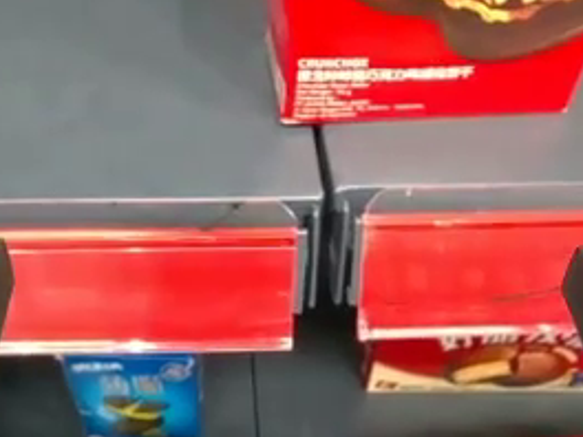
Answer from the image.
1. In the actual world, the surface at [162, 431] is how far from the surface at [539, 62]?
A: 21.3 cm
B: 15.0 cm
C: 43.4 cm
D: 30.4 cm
C: 43.4 cm
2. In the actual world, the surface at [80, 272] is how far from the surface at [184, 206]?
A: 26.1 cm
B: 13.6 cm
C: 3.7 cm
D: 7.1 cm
C: 3.7 cm
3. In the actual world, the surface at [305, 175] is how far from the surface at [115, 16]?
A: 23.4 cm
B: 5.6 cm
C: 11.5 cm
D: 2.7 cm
C: 11.5 cm
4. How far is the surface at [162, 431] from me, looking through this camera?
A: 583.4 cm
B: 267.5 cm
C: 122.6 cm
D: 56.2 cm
D: 56.2 cm
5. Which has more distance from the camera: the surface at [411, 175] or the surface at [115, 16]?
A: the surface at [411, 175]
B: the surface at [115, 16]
B: the surface at [115, 16]
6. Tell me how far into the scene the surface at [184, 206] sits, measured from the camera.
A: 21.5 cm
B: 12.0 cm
A: 21.5 cm
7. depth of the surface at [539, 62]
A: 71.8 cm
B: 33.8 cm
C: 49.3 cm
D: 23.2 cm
D: 23.2 cm
